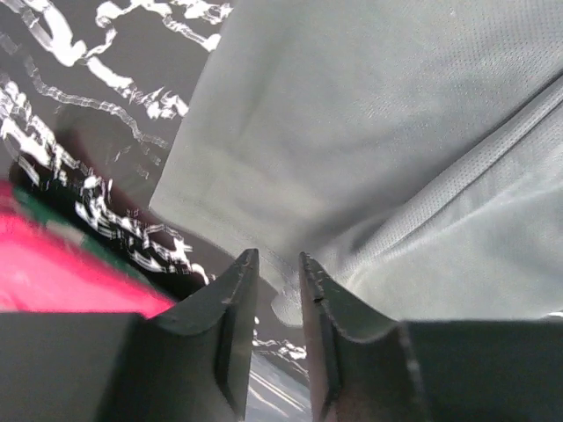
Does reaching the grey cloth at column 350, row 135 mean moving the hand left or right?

That's right.

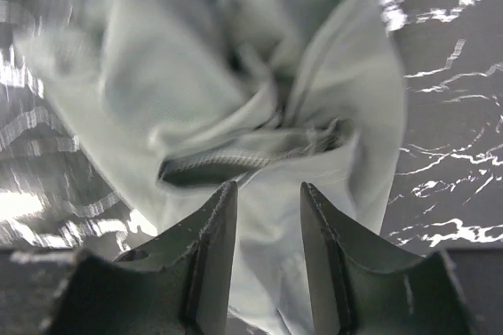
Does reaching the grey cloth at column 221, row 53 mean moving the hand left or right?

That's left.

